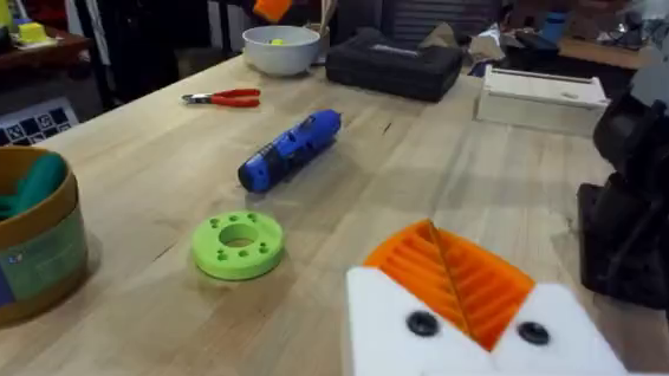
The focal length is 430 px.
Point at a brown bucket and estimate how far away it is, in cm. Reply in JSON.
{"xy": [20, 258], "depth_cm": 32.0}
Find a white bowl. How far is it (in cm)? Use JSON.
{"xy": [280, 59], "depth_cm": 81.6}
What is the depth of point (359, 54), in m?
0.806
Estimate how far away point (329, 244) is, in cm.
44.9
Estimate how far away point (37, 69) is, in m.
1.598
